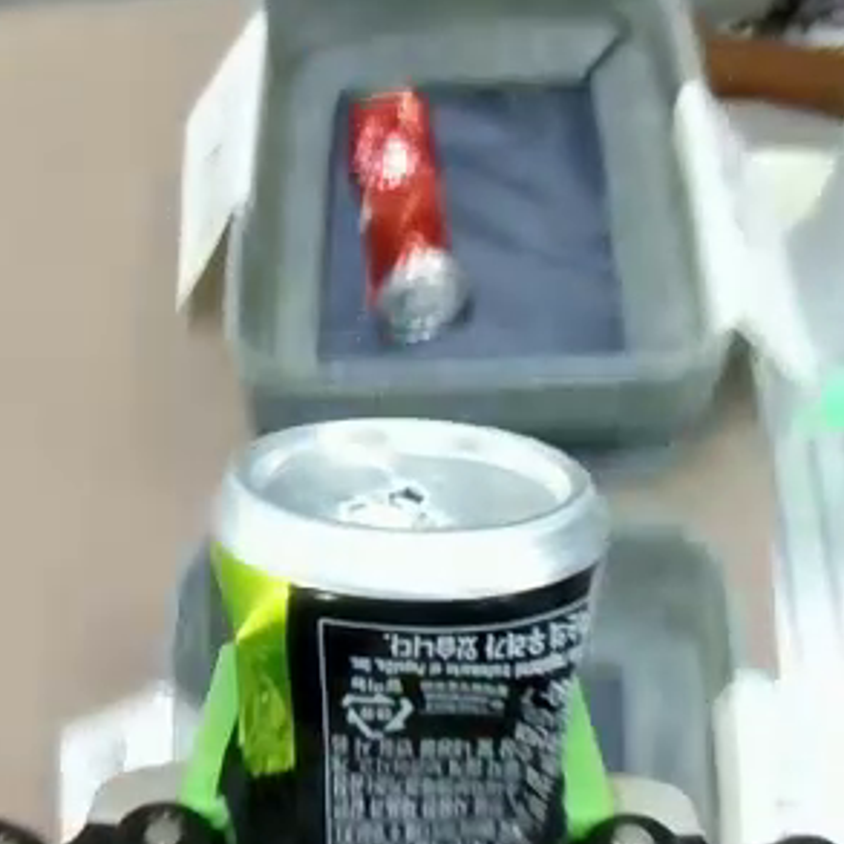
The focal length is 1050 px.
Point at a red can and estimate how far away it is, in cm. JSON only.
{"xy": [398, 208], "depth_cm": 52.5}
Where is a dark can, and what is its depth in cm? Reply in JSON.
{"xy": [410, 710], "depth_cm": 11.3}
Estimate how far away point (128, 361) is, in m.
0.564
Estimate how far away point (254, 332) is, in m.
0.474
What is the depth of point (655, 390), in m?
0.421
